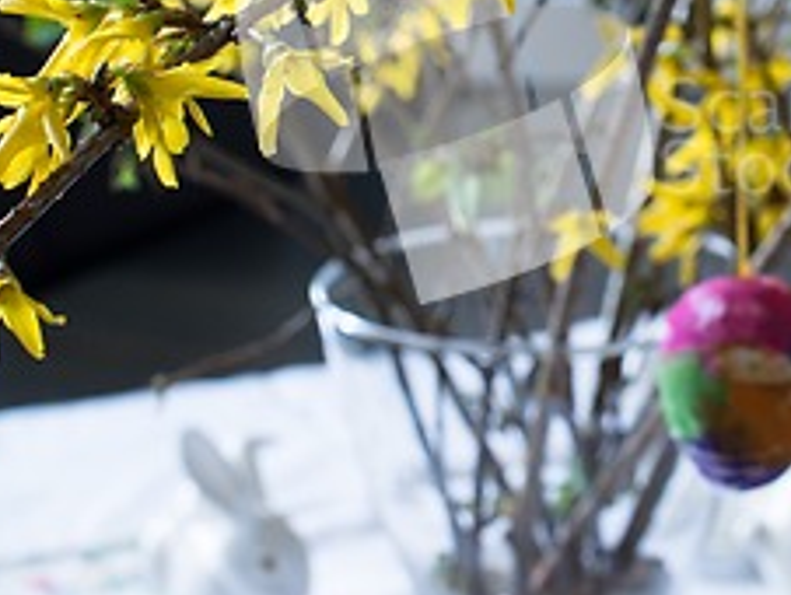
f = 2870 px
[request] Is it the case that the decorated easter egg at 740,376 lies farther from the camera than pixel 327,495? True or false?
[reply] False
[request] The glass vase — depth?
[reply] 86.7 cm
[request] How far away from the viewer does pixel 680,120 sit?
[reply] 86.4 cm
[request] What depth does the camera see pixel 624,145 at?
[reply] 81.7 cm
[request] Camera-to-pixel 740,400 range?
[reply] 77.5 cm
